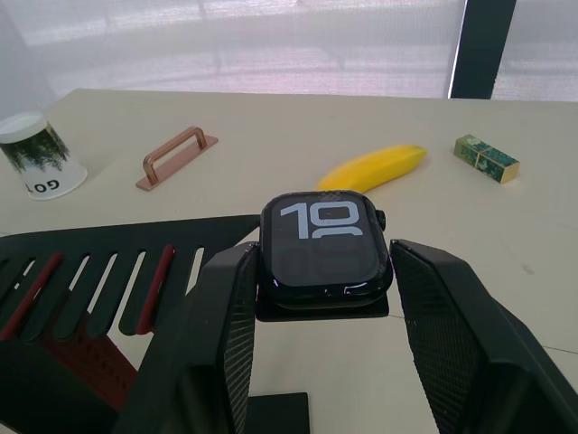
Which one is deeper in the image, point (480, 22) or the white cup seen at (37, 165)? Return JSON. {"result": "point (480, 22)"}
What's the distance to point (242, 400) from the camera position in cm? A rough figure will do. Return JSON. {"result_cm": 7}
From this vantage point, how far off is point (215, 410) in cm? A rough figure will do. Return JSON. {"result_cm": 6}
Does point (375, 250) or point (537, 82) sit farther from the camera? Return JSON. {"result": "point (537, 82)"}
